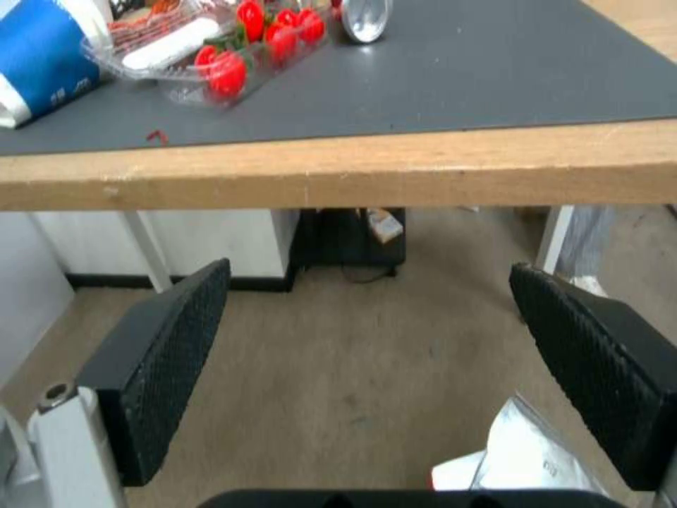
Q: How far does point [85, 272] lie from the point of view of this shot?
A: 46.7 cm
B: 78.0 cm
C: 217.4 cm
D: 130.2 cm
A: D
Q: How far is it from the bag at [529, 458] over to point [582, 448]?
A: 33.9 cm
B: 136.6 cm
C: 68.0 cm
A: A
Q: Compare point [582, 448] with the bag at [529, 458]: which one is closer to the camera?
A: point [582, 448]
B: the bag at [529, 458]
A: B
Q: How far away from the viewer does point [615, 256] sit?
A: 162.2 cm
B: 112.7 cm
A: B
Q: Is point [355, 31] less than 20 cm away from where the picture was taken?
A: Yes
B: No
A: B
